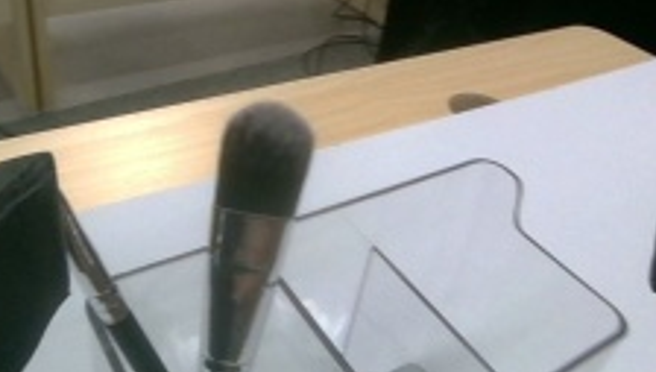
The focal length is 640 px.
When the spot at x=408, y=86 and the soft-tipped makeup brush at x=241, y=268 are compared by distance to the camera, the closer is the soft-tipped makeup brush at x=241, y=268.
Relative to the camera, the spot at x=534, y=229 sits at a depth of 339 millimetres.
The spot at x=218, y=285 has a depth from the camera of 145 millimetres.
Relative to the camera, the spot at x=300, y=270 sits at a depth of 171 millimetres.
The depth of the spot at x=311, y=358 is 142 millimetres.
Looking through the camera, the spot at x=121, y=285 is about 135 millimetres away.
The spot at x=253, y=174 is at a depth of 137 millimetres.
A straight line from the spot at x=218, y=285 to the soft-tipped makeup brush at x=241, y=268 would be 7 millimetres long.
